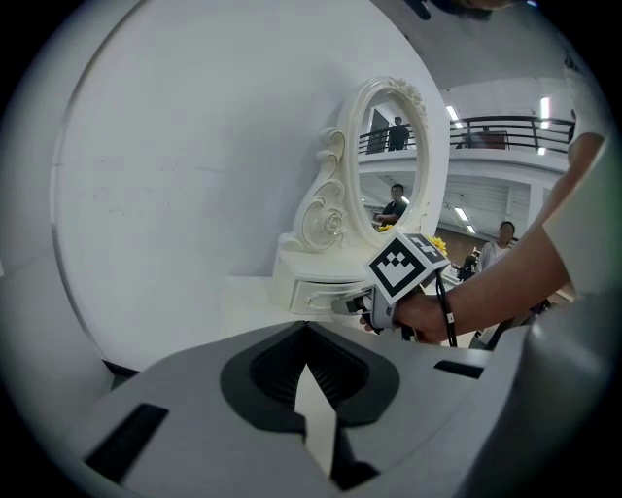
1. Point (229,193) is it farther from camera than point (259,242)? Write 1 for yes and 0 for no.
0
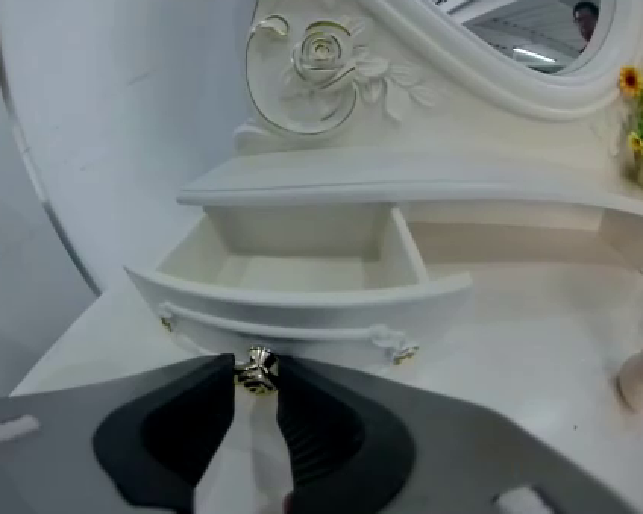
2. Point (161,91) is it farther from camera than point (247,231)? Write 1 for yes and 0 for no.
1
